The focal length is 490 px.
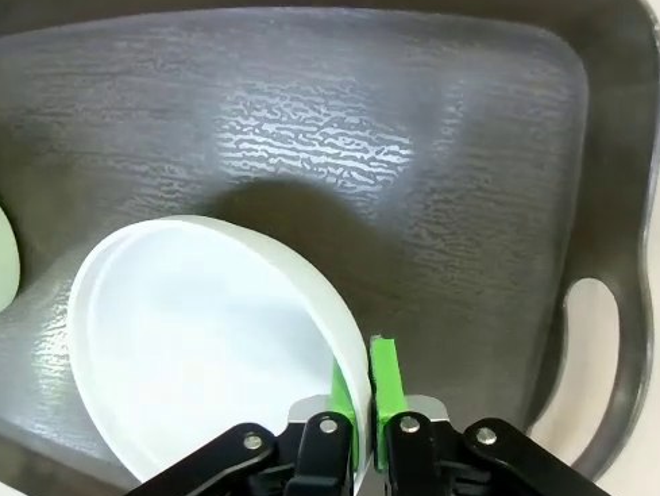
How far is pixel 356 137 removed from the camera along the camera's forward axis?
0.538ft

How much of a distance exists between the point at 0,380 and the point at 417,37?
0.952 feet

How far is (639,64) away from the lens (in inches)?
4.84

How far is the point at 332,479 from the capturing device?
0.294 feet

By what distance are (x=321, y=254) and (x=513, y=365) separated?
87mm

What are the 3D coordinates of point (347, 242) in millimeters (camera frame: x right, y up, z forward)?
(6, 2, 177)

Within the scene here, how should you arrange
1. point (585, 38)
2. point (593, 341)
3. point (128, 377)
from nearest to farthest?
1. point (585, 38)
2. point (593, 341)
3. point (128, 377)

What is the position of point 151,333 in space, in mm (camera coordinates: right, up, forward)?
(-67, -32, 173)

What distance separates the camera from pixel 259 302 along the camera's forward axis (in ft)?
0.53

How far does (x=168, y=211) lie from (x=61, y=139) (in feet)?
0.20

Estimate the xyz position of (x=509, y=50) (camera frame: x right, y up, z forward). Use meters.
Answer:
(0.059, 0.066, 0.146)

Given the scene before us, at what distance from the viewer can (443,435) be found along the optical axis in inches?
4.18

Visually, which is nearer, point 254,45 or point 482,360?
point 254,45

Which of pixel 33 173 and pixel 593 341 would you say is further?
pixel 33 173

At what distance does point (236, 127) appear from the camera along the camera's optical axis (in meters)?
0.17

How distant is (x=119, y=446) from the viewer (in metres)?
0.18

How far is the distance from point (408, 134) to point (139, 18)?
0.11 metres

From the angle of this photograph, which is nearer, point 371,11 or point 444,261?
point 371,11

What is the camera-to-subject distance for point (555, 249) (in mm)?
163

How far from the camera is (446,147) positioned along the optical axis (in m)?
0.16

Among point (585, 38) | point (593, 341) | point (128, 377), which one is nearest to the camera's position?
point (585, 38)

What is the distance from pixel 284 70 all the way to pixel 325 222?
56 millimetres

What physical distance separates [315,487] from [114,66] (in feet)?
0.55
